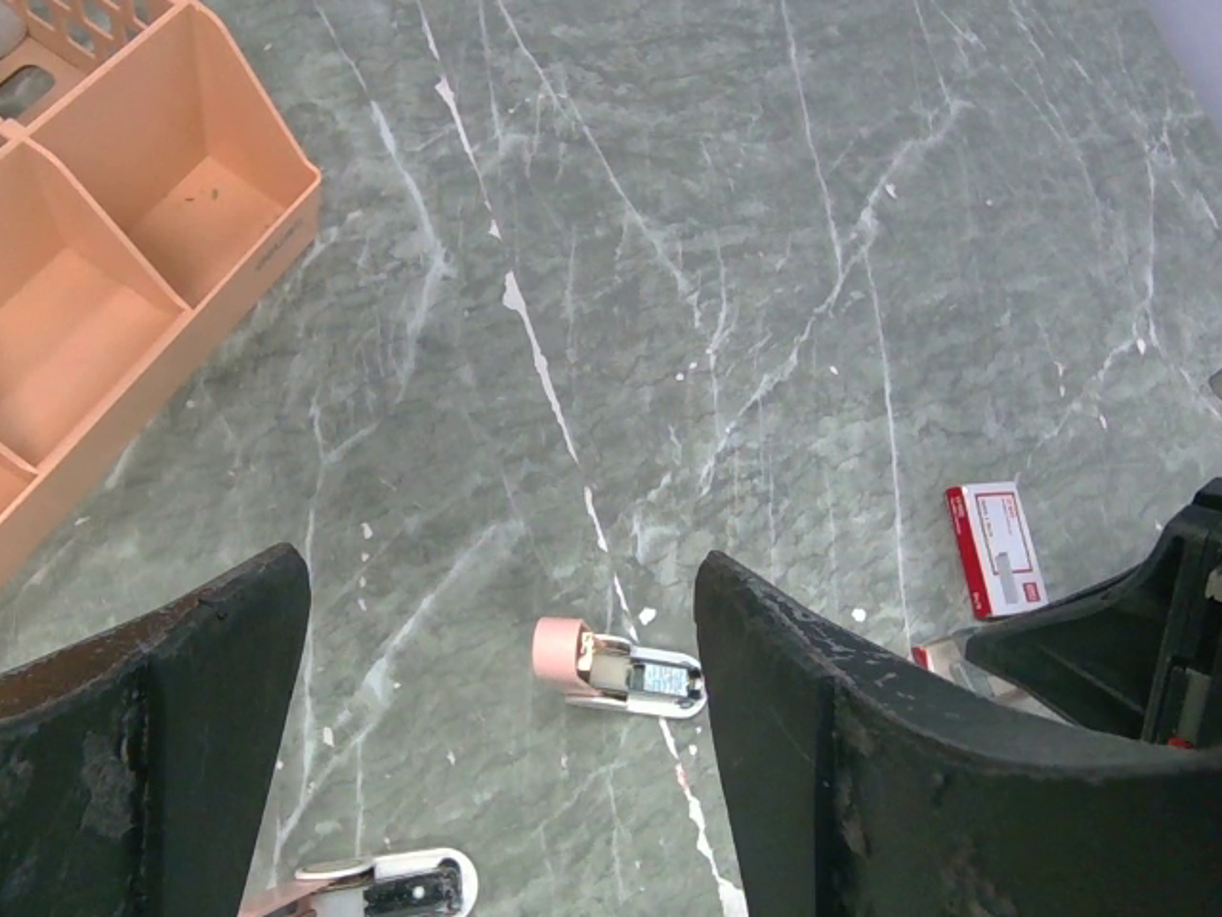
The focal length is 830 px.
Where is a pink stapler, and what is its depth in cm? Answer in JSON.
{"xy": [610, 673], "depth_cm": 33.5}
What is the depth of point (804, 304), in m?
0.45
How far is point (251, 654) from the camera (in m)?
0.12
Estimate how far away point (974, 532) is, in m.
0.42
